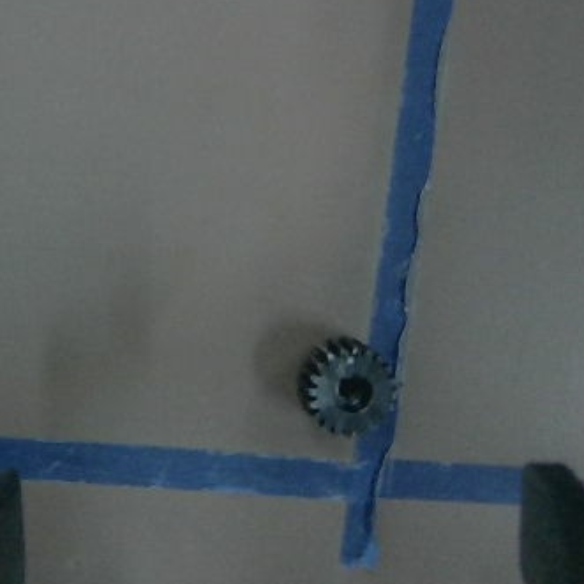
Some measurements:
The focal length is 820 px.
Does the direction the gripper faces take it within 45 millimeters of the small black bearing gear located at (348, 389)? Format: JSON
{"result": true}

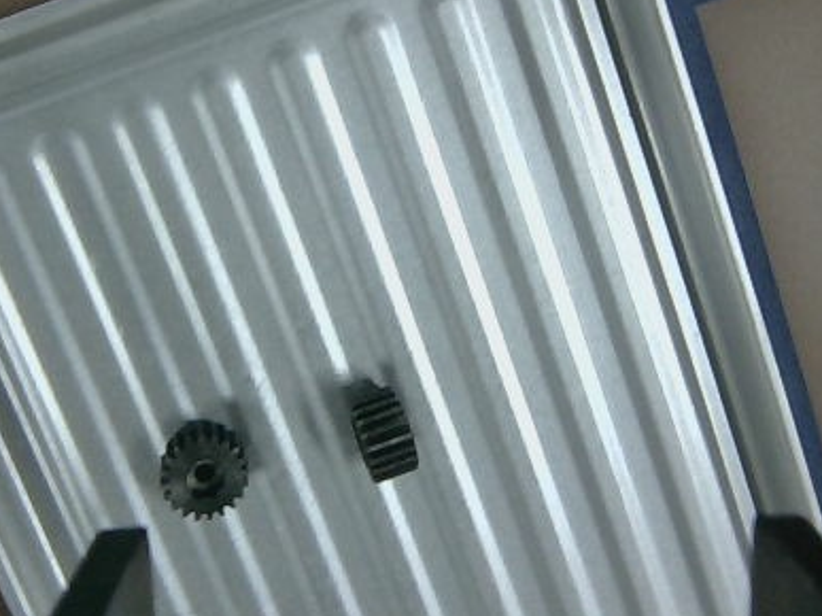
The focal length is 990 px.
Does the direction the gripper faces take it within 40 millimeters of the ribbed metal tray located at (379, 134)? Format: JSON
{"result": false}

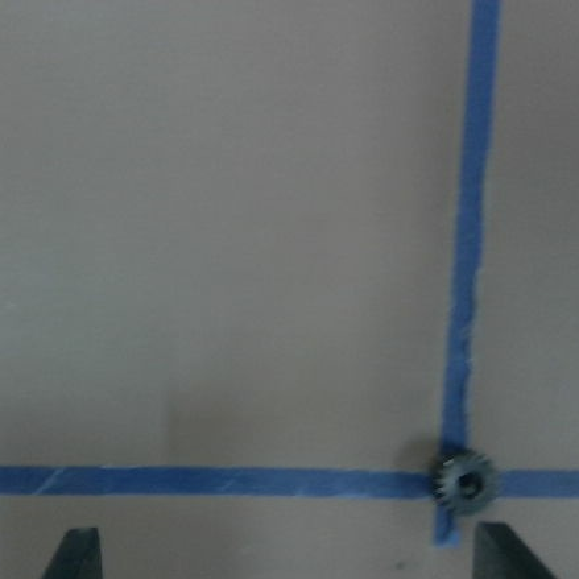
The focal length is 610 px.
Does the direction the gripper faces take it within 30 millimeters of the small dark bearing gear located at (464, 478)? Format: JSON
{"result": false}

